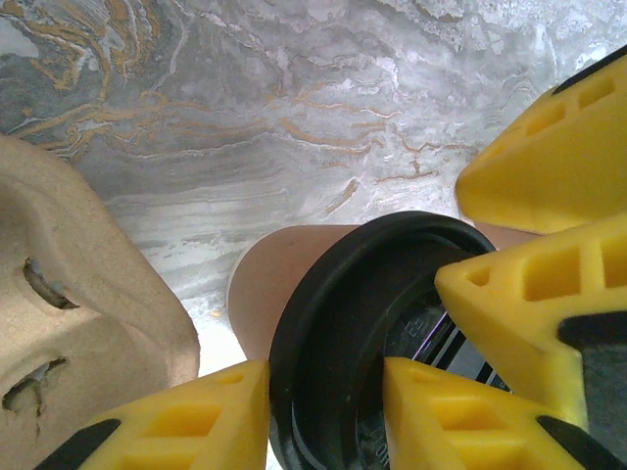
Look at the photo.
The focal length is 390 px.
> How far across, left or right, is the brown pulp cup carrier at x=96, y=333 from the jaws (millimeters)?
81 millimeters to the left
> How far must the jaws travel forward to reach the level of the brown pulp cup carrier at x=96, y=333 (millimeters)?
38 millimeters
